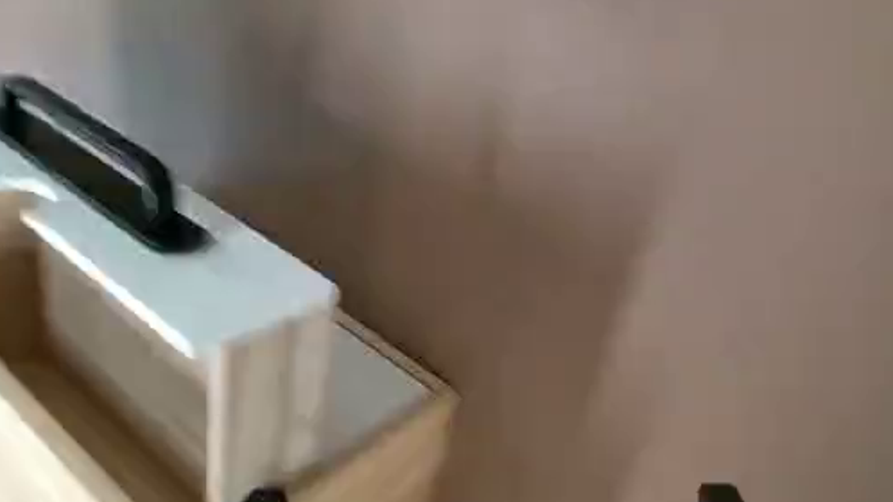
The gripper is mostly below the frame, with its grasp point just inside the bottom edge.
How far ahead of the fingertips, in the direction they point, is the dark handle? Give it in mm.
260 mm.
How much up-down offset separates the dark handle from the TCP's approach line in the tool frame? Give it in mm.
Up: 113 mm.
How big is the sideways gap from the hand to the dark handle, and which way? Give it in mm.
Left: 295 mm.
